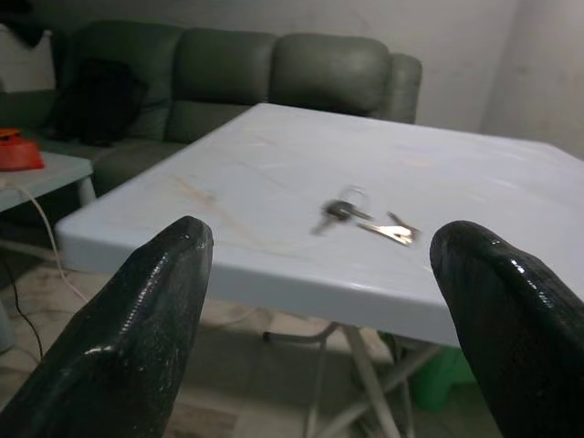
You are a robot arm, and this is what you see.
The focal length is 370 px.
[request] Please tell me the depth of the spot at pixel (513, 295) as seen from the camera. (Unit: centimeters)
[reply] Maybe 6.8 cm.
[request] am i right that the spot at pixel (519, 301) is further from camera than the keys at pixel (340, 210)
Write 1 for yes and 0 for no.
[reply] 0
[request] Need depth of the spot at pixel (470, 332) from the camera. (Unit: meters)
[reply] Depth: 0.084 m.
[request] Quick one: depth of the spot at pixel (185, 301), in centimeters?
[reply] That's 7.8 cm.
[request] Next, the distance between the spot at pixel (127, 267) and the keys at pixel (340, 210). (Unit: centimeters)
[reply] Roughly 34.7 cm in a straight line.
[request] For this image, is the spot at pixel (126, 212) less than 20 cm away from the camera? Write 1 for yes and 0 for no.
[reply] 0
